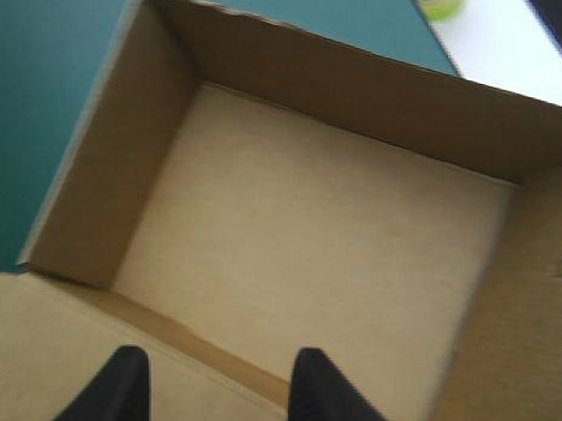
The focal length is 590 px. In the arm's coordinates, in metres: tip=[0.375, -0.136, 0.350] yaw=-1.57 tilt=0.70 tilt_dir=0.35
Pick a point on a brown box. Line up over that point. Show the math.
Brown box: at (310, 226)
Spot straight below the gripper: (328, 404)
Gap right in the image ≈ -0.008 m
Gap up in the image ≈ 0.119 m
Image right, in the arm's axes = (cos(yaw), sin(yaw)) = (cos(-1.57), sin(-1.57)) = (0.001, -1.000)
Image up, in the arm's axes = (-sin(yaw), cos(yaw)) = (1.000, 0.001)
Move = gap right · image right + gap up · image up = -0.008 · (0.001, -1.000) + 0.119 · (1.000, 0.001) = (0.119, 0.008) m
New position = tip + move = (0.375, -0.136) + (0.119, 0.008) = (0.494, -0.128) m
Distance to move = √(0.119² + 0.008²) = 0.119 m
Lined up before moving (within 0.02 m)? 0.119 ≥ 0.02, so no
